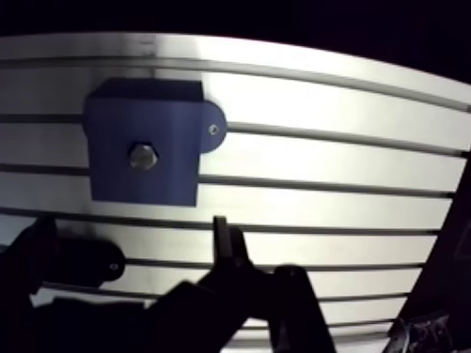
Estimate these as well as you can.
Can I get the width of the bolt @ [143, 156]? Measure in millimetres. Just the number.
17

